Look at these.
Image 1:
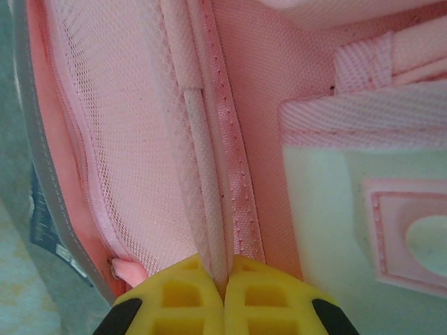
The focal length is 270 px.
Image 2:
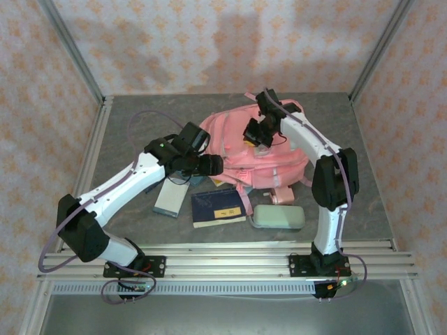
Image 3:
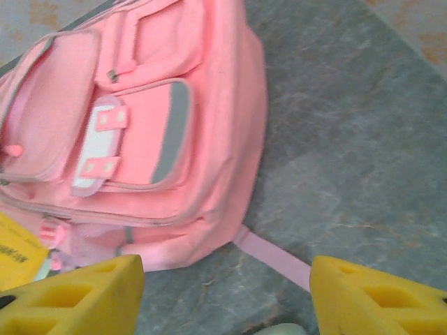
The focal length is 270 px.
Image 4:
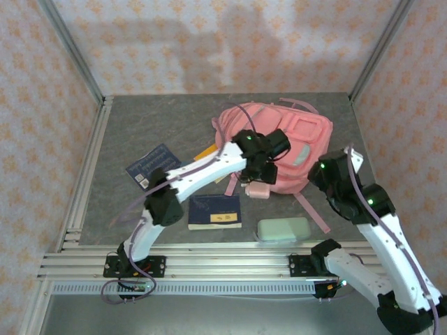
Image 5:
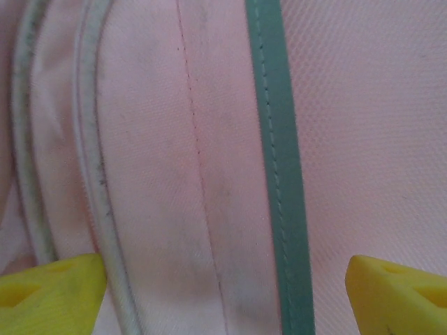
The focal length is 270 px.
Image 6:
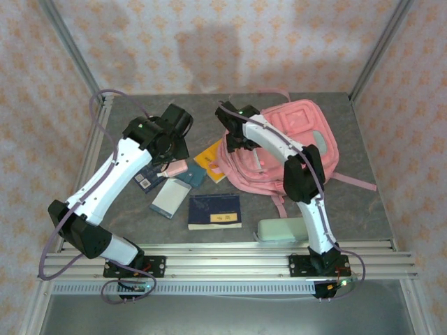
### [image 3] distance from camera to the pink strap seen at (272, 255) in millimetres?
318 millimeters

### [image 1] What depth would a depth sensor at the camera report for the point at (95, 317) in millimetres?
476 millimeters

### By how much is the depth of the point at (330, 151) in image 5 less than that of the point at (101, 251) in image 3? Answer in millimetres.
211 millimeters

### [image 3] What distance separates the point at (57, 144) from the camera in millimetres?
323 millimeters

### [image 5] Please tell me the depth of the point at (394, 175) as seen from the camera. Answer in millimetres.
100 millimeters

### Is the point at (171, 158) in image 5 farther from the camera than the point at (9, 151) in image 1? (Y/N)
N

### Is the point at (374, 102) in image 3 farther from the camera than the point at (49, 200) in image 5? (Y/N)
Y

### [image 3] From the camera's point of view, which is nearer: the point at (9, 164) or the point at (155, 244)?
The point at (155, 244)

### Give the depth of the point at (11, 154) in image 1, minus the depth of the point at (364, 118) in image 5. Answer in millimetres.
334 millimeters

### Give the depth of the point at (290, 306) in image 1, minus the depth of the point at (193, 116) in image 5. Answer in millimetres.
-41 millimeters

